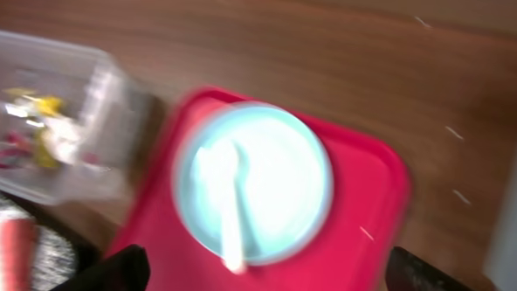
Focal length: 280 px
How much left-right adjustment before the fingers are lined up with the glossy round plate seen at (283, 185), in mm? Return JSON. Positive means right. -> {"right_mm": 21}
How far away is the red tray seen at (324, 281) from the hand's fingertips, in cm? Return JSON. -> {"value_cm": 25.0}
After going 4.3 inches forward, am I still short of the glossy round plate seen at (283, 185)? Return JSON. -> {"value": true}
